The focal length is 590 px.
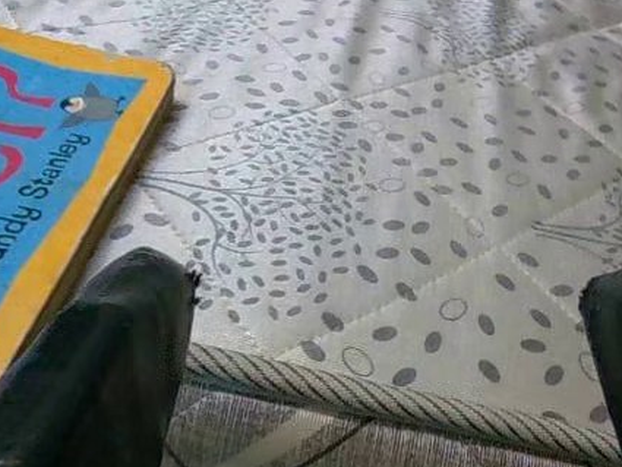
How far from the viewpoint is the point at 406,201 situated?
0.753ft

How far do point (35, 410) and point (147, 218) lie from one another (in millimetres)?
152

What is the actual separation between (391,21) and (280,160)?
13.4 centimetres

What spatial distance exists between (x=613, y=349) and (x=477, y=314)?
0.363 ft

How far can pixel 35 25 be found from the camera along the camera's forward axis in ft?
0.884

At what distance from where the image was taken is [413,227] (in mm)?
220

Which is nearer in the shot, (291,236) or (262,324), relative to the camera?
(262,324)

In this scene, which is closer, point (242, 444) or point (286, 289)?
point (242, 444)

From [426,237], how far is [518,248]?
36mm

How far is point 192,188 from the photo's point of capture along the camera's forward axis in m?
0.218

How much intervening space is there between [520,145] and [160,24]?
17.6 cm

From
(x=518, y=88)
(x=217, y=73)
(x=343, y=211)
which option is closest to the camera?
(x=343, y=211)

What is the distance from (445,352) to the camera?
0.609 feet

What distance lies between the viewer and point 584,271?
8.58 inches

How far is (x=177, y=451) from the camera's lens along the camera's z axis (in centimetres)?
17.3

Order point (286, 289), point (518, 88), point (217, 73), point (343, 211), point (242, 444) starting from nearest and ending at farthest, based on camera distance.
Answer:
point (242, 444)
point (286, 289)
point (343, 211)
point (217, 73)
point (518, 88)

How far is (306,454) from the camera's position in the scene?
0.556ft

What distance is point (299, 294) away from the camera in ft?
0.632

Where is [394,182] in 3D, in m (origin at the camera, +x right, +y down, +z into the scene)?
(0.034, -0.020, 0.236)

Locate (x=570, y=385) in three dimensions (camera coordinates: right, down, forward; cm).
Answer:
(8.3, 4.9, 18.4)

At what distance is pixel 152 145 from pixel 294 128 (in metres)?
0.058

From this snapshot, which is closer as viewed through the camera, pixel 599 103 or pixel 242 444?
pixel 242 444

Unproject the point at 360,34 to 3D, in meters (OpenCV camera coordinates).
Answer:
(0.026, -0.102, 0.306)
